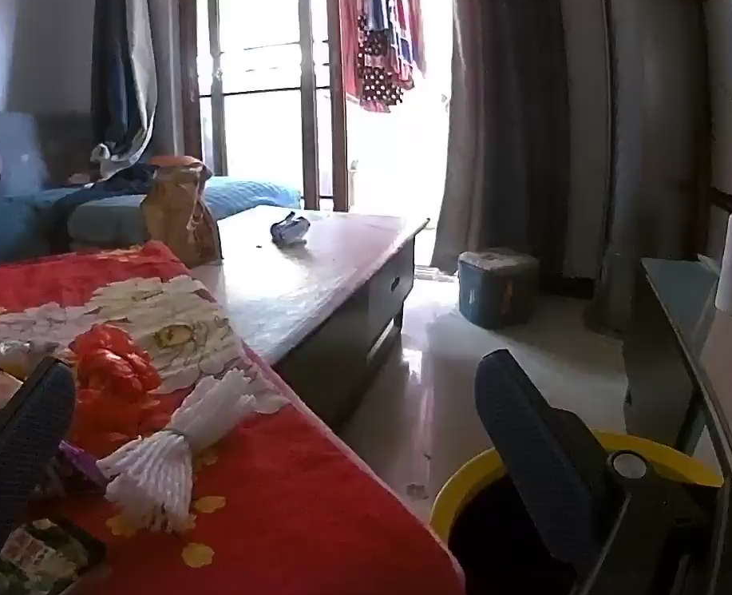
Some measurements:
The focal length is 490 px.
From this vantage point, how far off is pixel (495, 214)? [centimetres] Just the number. 203.9
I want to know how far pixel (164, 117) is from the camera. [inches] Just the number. 104.0
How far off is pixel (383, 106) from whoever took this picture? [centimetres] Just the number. 295.0
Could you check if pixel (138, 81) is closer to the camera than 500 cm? Yep
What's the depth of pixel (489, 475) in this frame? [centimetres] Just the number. 38.4
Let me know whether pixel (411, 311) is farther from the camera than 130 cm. Yep
